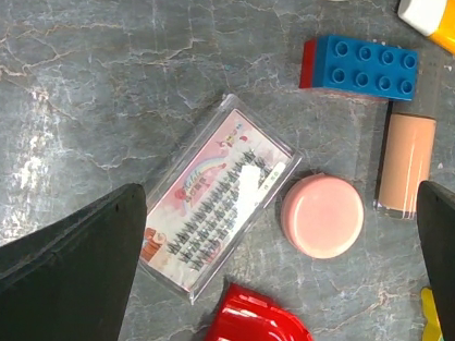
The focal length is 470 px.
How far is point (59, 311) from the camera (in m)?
0.09
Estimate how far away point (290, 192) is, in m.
0.31
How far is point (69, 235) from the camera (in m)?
0.10
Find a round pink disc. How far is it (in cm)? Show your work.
Pixel: (323, 207)
Edges: (322, 174), (322, 257)
Size in the image = 257 - 174 = 83 px
Real size ~ 5.5 cm
Depth = focal length * real size / size in the image = 470 * 5.5 / 83 = 31.1 cm
